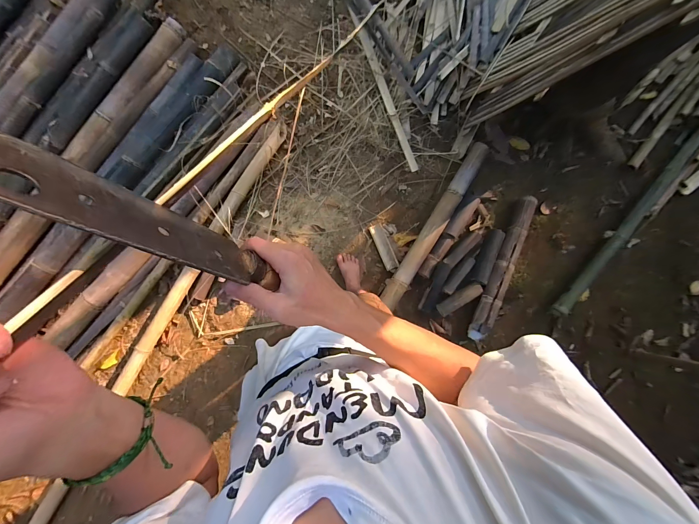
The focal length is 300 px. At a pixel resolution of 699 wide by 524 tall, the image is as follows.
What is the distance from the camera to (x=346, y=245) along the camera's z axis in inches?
59.93

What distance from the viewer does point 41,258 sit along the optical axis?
4.123 ft

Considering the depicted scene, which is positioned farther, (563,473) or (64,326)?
(64,326)

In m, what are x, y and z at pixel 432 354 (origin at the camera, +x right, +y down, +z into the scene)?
(0.101, 0.113, 0.367)

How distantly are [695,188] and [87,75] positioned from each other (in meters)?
3.32

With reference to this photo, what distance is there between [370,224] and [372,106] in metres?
0.58

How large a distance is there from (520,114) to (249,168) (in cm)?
143.3

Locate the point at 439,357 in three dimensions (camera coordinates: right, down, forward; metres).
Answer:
(0.109, 0.116, 0.366)

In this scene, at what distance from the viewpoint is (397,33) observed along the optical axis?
5.008ft

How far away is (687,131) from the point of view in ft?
6.19

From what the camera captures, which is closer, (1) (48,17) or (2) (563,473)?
(2) (563,473)

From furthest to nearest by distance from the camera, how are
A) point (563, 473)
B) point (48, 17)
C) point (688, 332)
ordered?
1. point (688, 332)
2. point (48, 17)
3. point (563, 473)

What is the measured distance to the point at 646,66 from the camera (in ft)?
4.26

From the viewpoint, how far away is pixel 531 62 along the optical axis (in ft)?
4.07

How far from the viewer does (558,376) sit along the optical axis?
0.897 ft

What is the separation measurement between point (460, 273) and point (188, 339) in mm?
1358

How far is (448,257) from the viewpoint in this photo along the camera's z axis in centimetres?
152.7

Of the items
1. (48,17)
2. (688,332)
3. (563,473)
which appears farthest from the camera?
(688,332)

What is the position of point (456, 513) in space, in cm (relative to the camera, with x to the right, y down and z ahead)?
(6.2, 14.6, 17.5)

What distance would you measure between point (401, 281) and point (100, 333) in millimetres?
1411

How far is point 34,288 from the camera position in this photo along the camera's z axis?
4.140ft

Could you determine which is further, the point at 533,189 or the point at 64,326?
the point at 533,189

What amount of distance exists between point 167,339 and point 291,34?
1.61 meters
